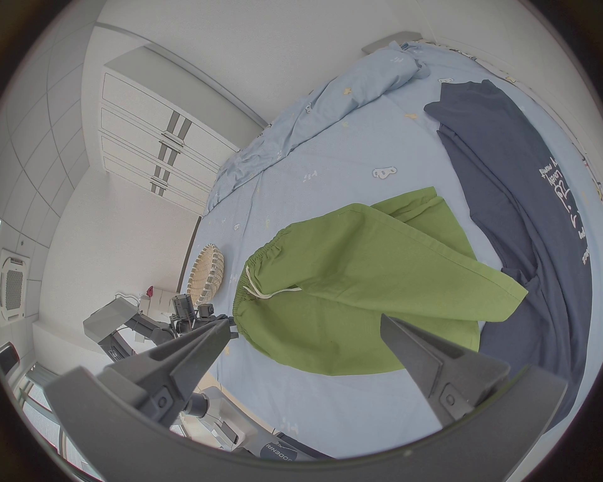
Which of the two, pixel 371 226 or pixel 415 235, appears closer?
pixel 415 235

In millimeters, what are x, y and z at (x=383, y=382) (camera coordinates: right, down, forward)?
(123, 209, 178)

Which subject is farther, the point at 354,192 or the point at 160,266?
the point at 160,266

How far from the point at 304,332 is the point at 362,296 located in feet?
0.445

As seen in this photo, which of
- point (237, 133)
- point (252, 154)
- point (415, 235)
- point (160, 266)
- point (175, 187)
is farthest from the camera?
point (160, 266)

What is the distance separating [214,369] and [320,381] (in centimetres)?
44.6

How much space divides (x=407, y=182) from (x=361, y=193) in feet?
0.324

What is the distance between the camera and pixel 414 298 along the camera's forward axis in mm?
187

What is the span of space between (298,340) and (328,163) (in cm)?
44.9

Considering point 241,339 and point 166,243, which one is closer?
point 241,339

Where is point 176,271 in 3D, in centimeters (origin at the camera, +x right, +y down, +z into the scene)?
(-248.6, 60.4, 272.5)

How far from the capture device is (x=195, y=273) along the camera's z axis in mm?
705

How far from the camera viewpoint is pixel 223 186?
3.180 ft

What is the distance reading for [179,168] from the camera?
1.390 metres

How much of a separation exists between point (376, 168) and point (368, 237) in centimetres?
17.5

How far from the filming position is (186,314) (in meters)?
0.360

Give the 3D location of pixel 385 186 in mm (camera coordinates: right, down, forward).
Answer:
(171, -110, 296)

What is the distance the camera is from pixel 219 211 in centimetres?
98.3

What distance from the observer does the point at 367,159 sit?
348 millimetres

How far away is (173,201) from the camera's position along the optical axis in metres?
1.940

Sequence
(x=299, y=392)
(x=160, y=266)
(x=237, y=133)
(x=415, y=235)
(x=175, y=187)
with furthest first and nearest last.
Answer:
1. (x=160, y=266)
2. (x=175, y=187)
3. (x=237, y=133)
4. (x=299, y=392)
5. (x=415, y=235)

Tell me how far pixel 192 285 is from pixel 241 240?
14.06 inches

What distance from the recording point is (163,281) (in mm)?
2511
